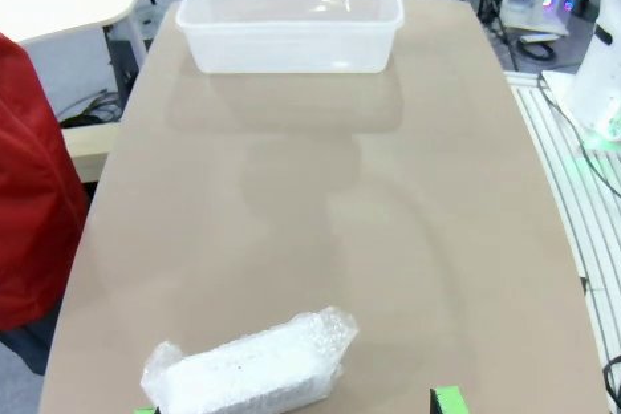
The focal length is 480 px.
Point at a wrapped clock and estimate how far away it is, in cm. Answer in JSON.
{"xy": [250, 376], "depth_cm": 38.0}
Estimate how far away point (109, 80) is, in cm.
213.9
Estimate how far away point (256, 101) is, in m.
0.664
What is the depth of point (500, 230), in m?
0.538
